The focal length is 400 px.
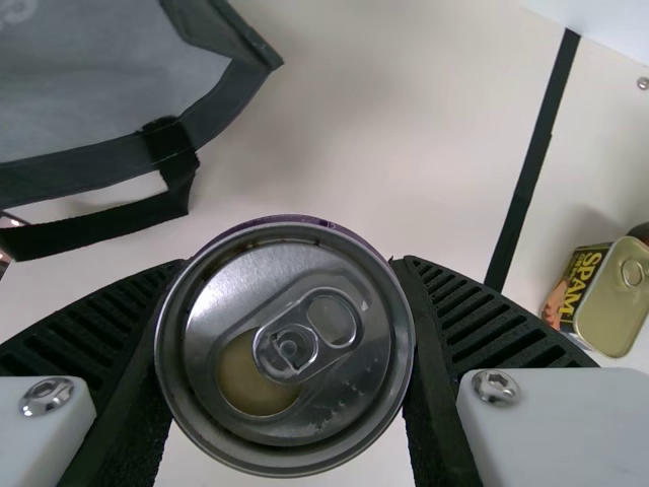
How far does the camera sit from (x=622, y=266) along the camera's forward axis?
0.334m

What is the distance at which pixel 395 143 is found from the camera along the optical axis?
369mm

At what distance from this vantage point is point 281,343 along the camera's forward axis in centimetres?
8.2

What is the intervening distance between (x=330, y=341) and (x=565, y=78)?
1.442 ft

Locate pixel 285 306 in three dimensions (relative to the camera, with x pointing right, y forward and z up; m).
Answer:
(-0.008, 0.083, -0.013)

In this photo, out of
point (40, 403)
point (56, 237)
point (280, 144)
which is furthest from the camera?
point (280, 144)

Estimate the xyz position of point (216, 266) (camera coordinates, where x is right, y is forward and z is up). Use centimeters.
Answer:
(-2.3, 8.5, -0.5)

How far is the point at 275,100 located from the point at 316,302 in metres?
0.313

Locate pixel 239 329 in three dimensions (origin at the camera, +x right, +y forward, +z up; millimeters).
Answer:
(-18, 84, -18)

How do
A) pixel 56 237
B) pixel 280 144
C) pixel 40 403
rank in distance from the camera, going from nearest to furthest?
pixel 40 403, pixel 56 237, pixel 280 144

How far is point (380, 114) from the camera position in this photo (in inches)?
14.57

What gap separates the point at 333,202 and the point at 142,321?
276mm

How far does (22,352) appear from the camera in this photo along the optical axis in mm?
74

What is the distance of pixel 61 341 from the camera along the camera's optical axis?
0.078 metres

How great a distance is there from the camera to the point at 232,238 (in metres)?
0.084

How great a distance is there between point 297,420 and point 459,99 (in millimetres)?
372

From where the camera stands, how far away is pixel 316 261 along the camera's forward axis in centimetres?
8.5

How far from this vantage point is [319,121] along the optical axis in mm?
362

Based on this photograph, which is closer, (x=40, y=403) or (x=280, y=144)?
(x=40, y=403)

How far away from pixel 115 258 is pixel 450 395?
324 millimetres

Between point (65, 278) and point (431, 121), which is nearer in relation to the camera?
point (65, 278)

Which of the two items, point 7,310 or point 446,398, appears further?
point 7,310

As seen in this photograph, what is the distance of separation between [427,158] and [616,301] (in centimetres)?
20.0
